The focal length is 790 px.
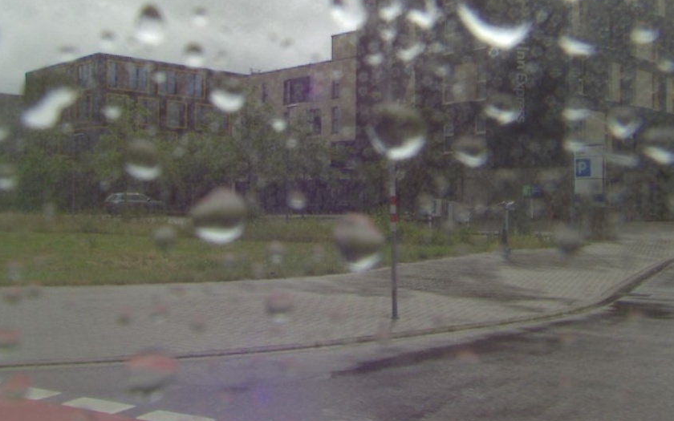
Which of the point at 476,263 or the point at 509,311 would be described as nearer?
the point at 509,311

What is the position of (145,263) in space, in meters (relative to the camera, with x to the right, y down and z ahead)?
(-3.81, 1.01, 15.44)

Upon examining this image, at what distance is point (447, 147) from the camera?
50407 millimetres

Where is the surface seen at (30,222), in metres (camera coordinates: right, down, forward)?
(-11.82, 0.45, 29.55)

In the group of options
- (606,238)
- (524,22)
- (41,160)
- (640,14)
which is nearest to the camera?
(606,238)

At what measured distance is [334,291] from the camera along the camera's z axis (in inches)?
471

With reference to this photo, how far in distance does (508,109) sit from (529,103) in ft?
4.72

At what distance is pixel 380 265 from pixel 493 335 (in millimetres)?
7639

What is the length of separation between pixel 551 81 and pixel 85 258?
1320 inches

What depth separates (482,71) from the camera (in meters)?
50.3

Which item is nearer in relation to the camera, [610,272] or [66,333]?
[66,333]

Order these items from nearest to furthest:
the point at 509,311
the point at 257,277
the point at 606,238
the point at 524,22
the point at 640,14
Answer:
the point at 509,311 < the point at 257,277 < the point at 606,238 < the point at 524,22 < the point at 640,14

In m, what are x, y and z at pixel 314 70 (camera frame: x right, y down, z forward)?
(-2.19, -12.29, 71.90)

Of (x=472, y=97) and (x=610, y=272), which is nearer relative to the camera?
(x=610, y=272)

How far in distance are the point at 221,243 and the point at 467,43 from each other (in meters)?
29.9

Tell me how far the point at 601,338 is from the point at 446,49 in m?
43.0

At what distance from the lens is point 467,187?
48745mm

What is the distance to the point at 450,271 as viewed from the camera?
614 inches

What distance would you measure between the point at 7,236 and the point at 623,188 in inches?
1467

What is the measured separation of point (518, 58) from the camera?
45.9 meters

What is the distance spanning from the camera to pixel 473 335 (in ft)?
28.4

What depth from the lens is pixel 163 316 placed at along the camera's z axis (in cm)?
915

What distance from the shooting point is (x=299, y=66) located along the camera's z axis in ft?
240
